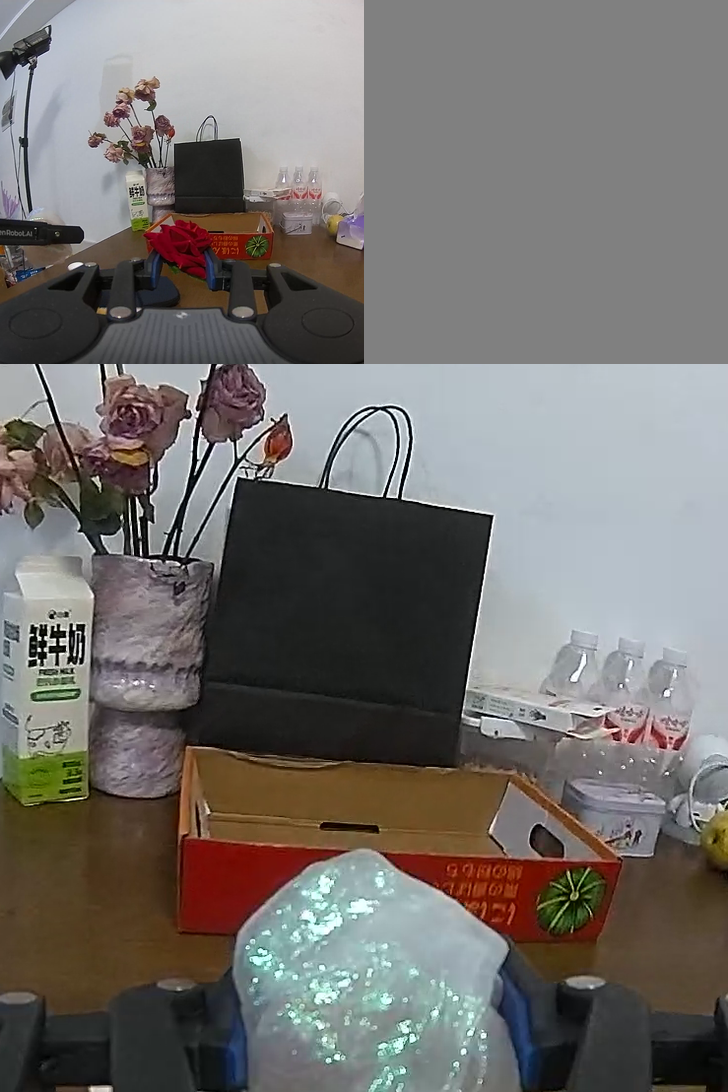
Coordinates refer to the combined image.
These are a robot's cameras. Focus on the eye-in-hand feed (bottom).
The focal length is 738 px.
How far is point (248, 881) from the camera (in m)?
0.484
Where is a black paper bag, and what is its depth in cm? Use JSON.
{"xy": [344, 628], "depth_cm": 70.9}
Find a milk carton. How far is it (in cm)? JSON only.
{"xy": [48, 697], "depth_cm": 64.2}
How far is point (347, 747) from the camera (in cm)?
73.6
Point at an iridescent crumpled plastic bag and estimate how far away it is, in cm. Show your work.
Location: (374, 1007)
Edge pixels: (239, 998), (495, 1007)
Size in pixels = √((495 − 239)² + (1007 − 998)²) = 256 px
Physical size ≈ 4.3 cm
Depth = focal length × physical size / size in pixels = 738 × 4.3 / 256 = 12.4 cm
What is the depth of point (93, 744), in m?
0.725
